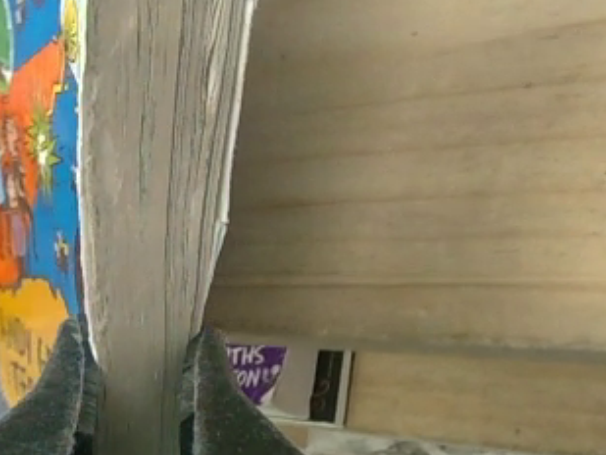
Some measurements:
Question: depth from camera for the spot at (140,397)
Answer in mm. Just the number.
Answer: 120

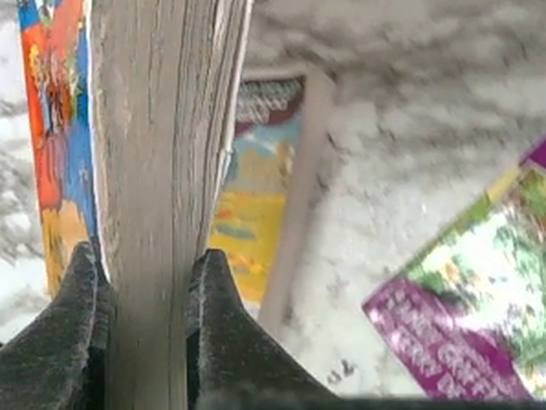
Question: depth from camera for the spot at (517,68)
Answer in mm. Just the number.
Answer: 470

